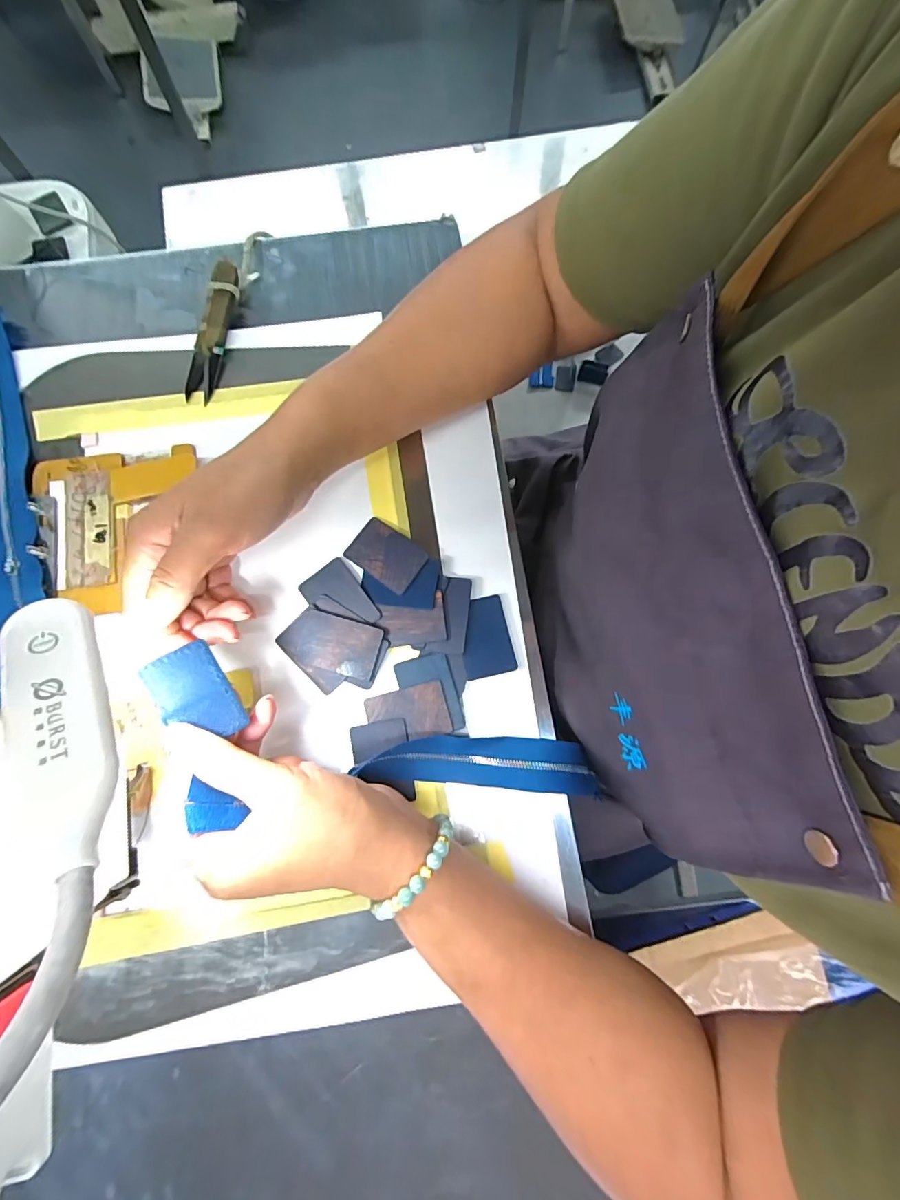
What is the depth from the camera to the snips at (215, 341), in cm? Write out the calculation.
Opposite edges: (222, 259), (187, 402)
Real size across the line of sight ≈ 10.9 cm
Size in the image = √((222 - 187)² + (402 - 259)²) = 147 px
Focal length ≈ 470 px
Depth = focal length × real size / size in the image = 470 × 10.9 / 147 = 34.9 cm
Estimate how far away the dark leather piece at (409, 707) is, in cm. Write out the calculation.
Opposite edges: (368, 721), (446, 703)
Real size across the line of sight ≈ 5.1 cm
Size in the image = √((446 - 368)² + (721 - 703)²) = 80 px
Depth = focal length × real size / size in the image = 470 × 5.1 / 80 = 30.0 cm
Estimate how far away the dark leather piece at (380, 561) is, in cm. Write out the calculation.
Opposite edges: (358, 534), (416, 576)
Real size across the line of sight ≈ 4.9 cm
Size in the image = √((416 - 358)² + (576 - 534)²) = 72 px
Depth = focal length × real size / size in the image = 470 × 4.9 / 72 = 32.0 cm
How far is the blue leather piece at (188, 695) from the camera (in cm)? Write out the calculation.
Opposite edges: (184, 645), (230, 738)
Real size across the line of sight ≈ 5.3 cm
Size in the image = √((230 - 184)² + (738 - 645)²) = 104 px
Depth = focal length × real size / size in the image = 470 × 5.3 / 104 = 24.0 cm
